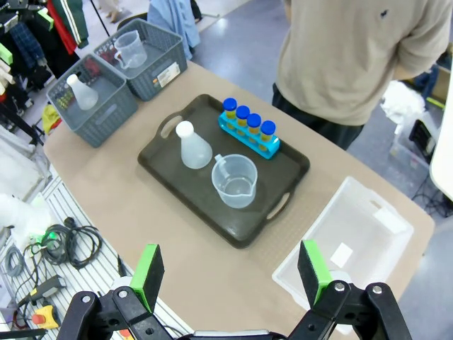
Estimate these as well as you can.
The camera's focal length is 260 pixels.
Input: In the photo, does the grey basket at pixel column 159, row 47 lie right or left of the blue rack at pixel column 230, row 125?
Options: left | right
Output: left
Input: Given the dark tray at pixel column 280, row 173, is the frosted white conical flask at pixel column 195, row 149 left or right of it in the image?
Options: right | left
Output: left
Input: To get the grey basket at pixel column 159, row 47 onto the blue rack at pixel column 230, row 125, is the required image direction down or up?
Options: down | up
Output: down
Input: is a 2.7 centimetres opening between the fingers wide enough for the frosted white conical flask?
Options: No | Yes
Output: No
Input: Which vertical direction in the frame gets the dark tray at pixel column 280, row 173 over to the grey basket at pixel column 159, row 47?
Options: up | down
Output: up
